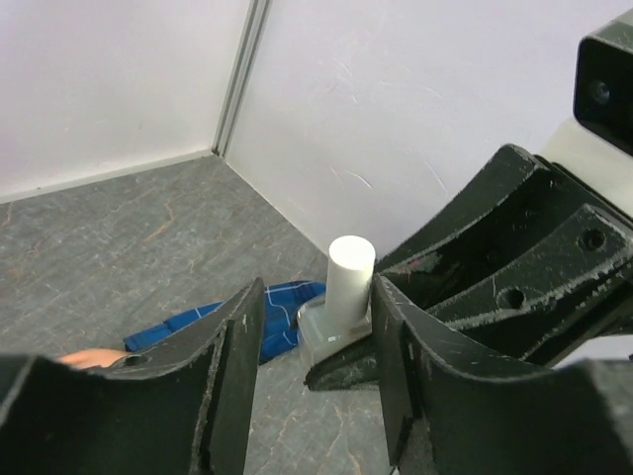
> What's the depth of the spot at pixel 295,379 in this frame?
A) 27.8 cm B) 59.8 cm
B
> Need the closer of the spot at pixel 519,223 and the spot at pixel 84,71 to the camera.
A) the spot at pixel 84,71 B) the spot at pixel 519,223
B
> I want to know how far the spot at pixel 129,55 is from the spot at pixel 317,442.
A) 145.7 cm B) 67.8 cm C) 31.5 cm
B
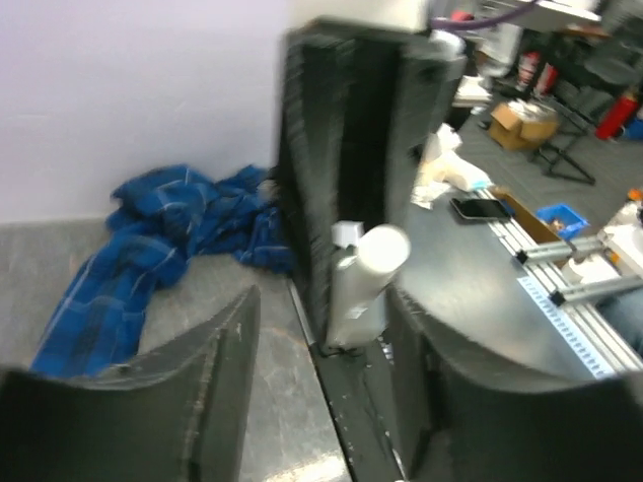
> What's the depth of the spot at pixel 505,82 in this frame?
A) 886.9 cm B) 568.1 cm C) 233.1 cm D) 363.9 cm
D
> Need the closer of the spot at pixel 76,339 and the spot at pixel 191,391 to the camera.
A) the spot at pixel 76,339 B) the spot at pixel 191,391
B
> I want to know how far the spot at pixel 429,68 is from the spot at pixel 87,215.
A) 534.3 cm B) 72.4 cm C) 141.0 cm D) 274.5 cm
B
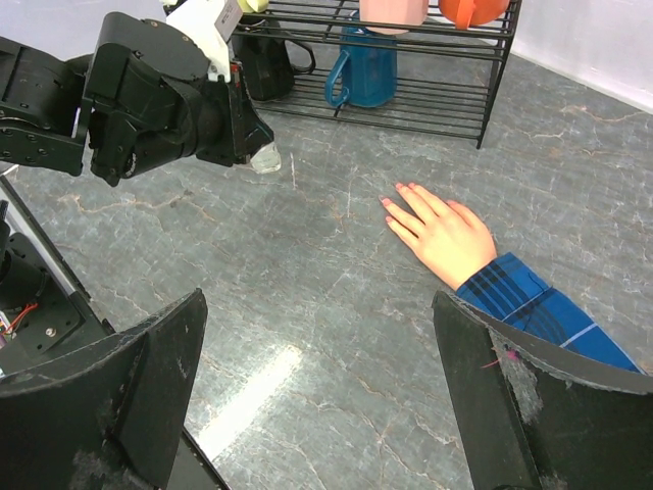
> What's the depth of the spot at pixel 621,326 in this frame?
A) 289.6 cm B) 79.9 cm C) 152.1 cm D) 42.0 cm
D
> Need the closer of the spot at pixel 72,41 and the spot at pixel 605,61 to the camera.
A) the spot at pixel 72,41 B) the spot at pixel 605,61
B
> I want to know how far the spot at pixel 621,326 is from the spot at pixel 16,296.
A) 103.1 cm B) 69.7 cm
B
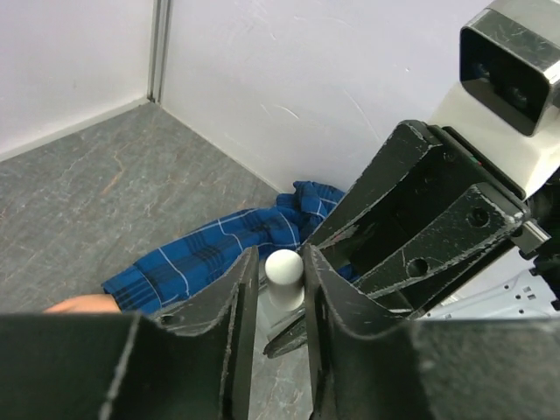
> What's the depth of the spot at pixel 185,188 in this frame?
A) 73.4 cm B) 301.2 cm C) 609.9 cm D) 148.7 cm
A
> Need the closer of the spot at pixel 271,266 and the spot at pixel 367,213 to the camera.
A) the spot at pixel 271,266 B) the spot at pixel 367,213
A
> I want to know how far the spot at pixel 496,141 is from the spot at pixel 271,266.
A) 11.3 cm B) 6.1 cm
A
